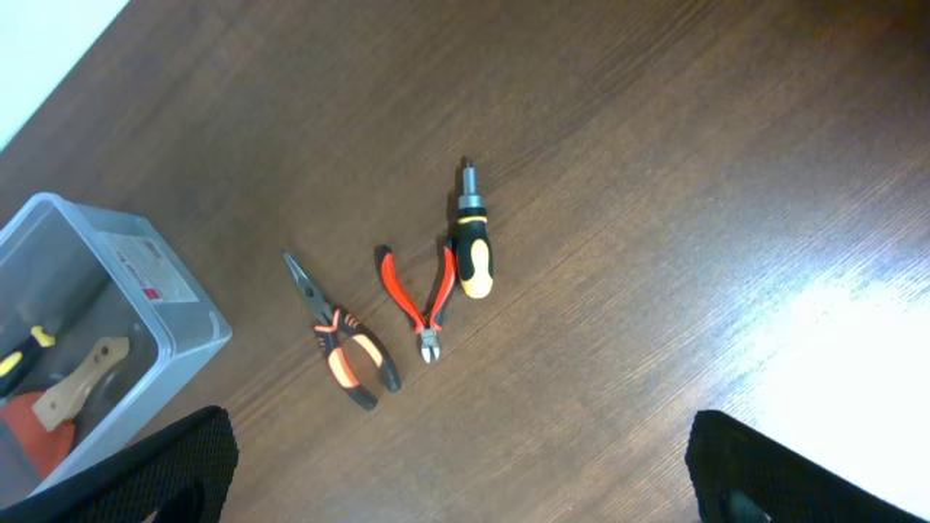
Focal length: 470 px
Side of the container at column 140, row 297 the gripper is on (as seen in the image): right
The horizontal direction the yellow-black handle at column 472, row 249 must move in the image to reach the container at column 140, row 297 is left.
